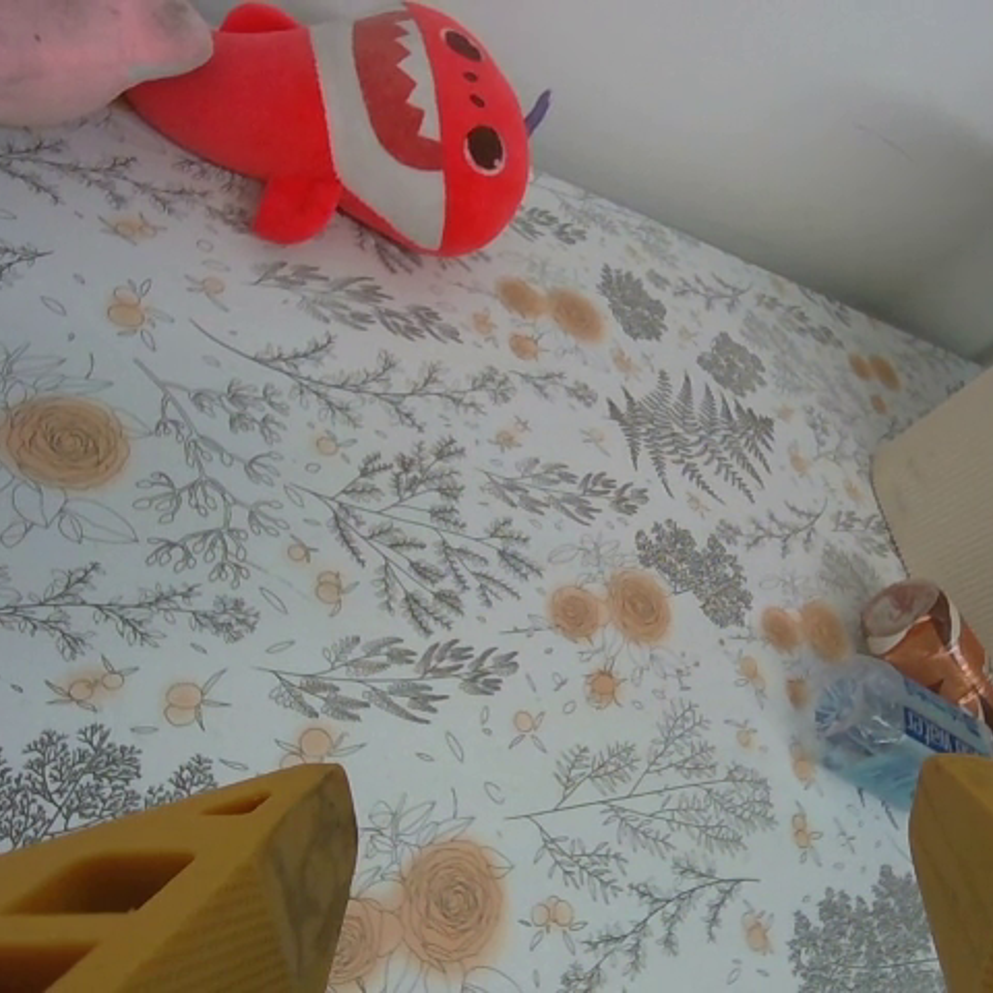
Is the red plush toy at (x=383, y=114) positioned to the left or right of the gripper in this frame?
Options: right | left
left

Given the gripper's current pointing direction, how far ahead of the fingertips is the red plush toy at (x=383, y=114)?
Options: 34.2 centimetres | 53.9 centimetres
34.2 centimetres

